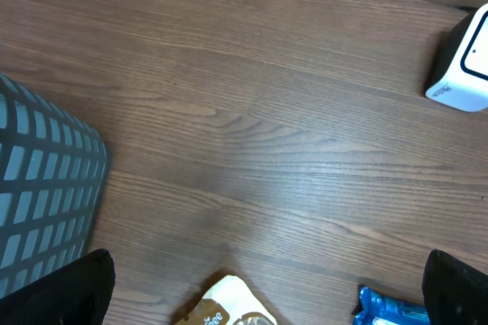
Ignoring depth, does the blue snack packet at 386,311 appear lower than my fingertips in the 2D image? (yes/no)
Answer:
yes
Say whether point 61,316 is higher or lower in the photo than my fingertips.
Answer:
lower
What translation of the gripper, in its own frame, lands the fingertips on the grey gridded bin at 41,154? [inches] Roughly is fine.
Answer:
7 in left, then 1 in down, then 6 in forward
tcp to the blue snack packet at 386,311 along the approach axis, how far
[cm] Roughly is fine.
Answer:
roughly 21 cm
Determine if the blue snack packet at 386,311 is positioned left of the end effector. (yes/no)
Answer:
no
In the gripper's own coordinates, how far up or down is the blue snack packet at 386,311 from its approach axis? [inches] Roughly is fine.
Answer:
12 in down
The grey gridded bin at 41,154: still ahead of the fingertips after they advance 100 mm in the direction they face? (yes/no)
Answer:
yes
